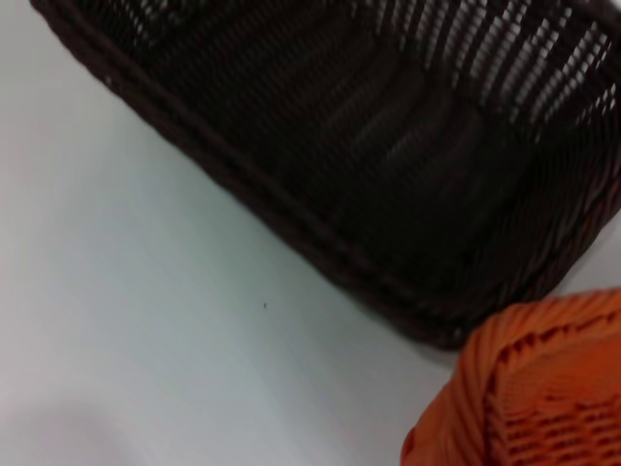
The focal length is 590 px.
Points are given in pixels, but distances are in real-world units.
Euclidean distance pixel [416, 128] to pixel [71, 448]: 258 mm
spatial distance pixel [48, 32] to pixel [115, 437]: 250 mm
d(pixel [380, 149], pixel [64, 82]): 195 mm
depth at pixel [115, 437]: 285 mm
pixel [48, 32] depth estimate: 371 mm
